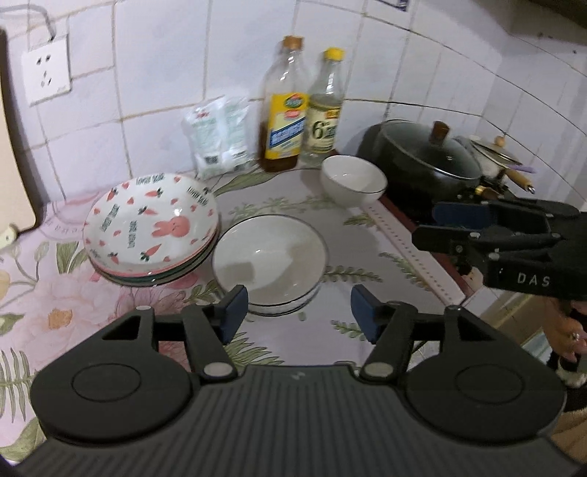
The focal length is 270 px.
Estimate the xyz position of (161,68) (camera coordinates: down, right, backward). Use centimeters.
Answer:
(-25.2, -21.6, -34.7)

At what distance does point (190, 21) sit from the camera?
1.031 ft

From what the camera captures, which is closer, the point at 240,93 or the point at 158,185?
the point at 158,185

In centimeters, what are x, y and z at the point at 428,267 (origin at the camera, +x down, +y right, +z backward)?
(6.8, 21.9, -41.1)

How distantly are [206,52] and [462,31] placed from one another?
0.721 m

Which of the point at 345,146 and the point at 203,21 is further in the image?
the point at 345,146

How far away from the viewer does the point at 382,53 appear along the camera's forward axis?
51.3cm

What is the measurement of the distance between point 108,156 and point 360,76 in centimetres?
54.5

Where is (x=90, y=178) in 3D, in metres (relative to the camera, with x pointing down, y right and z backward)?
(-0.088, -0.384, -0.399)

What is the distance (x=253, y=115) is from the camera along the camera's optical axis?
49.1cm

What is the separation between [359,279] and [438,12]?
690mm

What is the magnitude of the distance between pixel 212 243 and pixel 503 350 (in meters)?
0.324

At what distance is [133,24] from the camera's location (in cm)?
26.9

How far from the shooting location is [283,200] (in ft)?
1.561

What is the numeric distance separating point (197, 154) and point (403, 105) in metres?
0.546

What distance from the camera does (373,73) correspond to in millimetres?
545

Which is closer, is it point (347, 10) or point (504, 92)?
point (347, 10)

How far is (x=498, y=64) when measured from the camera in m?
0.710

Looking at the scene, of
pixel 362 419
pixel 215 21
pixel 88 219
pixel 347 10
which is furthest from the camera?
pixel 347 10

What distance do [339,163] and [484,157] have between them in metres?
0.549

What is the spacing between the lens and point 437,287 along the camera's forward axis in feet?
1.255

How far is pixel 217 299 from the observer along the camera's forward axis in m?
0.320

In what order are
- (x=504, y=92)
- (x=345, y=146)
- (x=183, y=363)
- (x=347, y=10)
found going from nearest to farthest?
(x=183, y=363) < (x=347, y=10) < (x=345, y=146) < (x=504, y=92)
